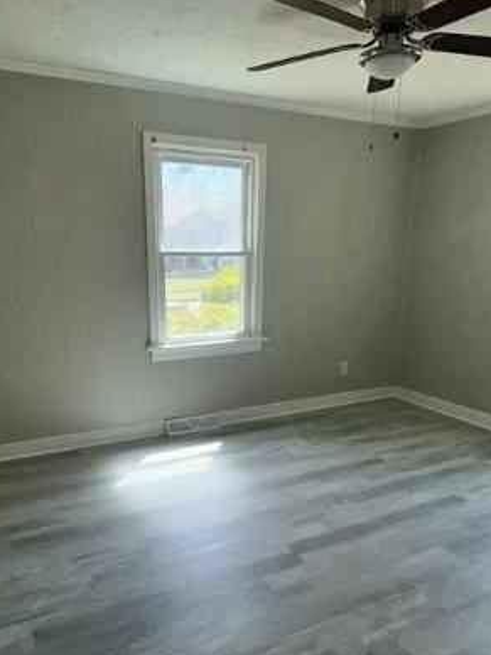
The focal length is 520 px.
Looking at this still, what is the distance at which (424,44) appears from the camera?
2.48m

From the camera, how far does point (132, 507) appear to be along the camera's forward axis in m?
2.82

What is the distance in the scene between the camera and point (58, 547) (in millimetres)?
2391

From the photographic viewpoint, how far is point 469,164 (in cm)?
450

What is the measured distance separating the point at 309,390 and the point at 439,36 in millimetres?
2928

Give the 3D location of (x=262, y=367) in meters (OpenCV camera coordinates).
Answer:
(0.13, 0.38, 4.43)

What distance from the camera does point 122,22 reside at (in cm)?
276

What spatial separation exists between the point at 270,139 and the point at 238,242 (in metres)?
0.78

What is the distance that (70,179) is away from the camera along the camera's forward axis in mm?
3490

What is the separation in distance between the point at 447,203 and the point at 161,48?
8.91ft

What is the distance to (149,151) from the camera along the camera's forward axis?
12.2ft

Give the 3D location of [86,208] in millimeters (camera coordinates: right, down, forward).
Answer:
(-1057, -741, 3558)

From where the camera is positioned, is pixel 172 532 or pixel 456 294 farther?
pixel 456 294

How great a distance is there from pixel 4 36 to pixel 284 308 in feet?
8.46

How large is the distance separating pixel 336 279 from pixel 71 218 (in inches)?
90.1

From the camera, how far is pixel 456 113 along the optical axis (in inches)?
179

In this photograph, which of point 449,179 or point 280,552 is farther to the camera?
point 449,179

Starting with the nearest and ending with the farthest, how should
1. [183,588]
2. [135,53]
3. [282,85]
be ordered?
[183,588] → [135,53] → [282,85]

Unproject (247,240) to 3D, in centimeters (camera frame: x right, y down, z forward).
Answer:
(0, -62, 420)

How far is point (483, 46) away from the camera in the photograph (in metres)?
2.45

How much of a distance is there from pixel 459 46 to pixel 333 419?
2789 mm

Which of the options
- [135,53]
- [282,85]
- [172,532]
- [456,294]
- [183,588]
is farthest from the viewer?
[456,294]
